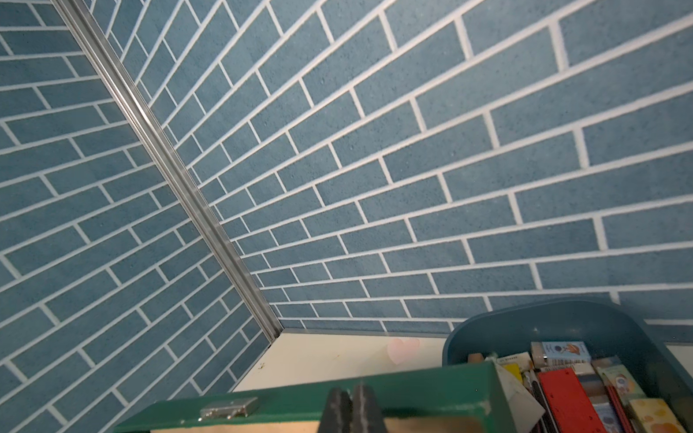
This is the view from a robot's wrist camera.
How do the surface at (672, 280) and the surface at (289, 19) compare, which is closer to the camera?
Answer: surface at (672, 280)
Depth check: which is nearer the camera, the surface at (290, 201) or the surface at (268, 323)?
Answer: surface at (290, 201)
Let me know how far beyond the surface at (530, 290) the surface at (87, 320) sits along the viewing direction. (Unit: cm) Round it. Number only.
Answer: 12
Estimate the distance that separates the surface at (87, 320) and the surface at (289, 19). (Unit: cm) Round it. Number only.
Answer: 53
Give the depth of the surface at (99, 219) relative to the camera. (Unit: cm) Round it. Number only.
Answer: 51
